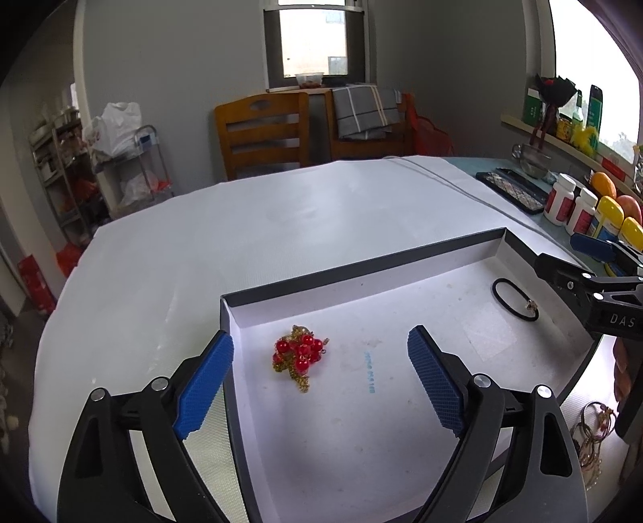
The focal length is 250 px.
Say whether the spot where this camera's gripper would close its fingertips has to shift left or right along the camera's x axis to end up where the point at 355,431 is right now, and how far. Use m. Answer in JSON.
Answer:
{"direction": "right", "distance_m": 0.021}

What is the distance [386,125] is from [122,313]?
44.03 inches

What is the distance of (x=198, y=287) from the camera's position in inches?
9.10

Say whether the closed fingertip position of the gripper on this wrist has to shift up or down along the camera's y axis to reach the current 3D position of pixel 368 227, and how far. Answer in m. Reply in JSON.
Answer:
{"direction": "up", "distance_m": 0.081}

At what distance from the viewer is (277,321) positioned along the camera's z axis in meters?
0.195

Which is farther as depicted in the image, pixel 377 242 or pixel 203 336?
pixel 377 242

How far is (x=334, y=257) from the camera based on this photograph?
256 millimetres

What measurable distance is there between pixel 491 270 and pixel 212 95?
1168 mm

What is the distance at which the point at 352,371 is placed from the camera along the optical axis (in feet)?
0.526

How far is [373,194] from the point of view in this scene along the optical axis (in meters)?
0.361

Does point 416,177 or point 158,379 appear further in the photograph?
point 416,177

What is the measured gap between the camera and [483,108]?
0.731 meters

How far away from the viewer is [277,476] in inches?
4.20

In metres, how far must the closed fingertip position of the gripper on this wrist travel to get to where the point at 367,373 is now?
0.058

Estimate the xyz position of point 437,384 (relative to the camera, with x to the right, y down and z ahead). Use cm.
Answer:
(4.3, 4.4, 7.7)

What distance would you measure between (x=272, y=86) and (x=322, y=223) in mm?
1055

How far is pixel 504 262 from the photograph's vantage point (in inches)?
9.05

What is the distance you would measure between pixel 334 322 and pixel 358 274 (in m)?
0.043

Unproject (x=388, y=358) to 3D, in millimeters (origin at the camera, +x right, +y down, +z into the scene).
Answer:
(48, 67, 166)

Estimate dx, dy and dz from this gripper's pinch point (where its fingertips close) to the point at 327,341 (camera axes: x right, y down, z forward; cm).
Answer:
(0.5, 2.2, 4.8)

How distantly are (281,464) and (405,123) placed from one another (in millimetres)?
1194

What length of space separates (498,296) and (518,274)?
0.174ft

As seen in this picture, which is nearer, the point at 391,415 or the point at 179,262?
the point at 391,415

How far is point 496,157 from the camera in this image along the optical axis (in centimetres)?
77.8

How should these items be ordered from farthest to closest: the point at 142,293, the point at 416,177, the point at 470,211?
the point at 416,177 → the point at 470,211 → the point at 142,293

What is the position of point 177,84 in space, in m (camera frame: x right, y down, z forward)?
(-0.621, -0.783, 0.718)

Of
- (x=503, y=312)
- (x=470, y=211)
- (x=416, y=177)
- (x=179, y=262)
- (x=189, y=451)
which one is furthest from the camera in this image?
(x=416, y=177)
